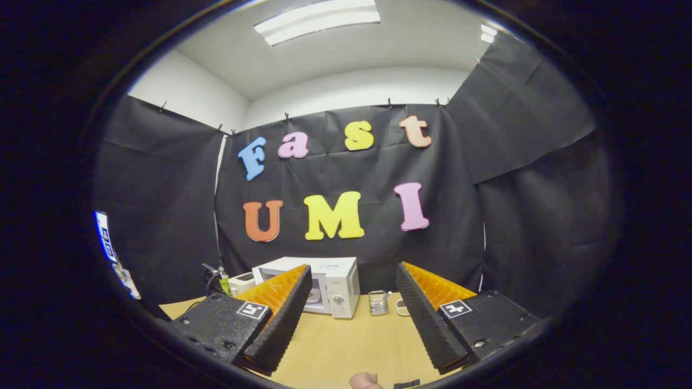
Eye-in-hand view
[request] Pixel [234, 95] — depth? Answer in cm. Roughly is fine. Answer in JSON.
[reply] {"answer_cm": 158}
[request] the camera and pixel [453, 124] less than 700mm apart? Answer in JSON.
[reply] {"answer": false}
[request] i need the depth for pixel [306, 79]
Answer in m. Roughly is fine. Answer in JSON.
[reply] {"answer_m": 1.67}
